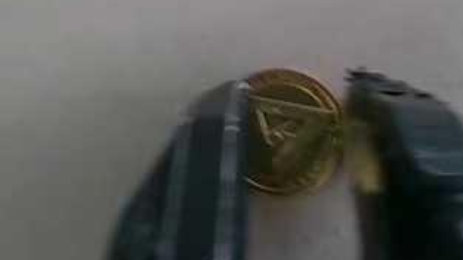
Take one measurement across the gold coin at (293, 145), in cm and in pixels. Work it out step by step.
Actual size ≈ 2.3 cm
Endpoints: (293, 70), (293, 195)
Apparent size = 195 - 70 = 125 px
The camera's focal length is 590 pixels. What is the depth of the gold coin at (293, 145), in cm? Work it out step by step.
Depth = focal length * actual size / apparent size = 590 * 2.3 / 125 = 10.9 cm
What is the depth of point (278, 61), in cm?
11.2
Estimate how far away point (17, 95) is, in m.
0.106
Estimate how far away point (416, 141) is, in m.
0.073
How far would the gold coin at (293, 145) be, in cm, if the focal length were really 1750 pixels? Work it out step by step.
Depth = focal length * actual size / apparent size = 1750 * 2.3 / 125 = 32.2 cm
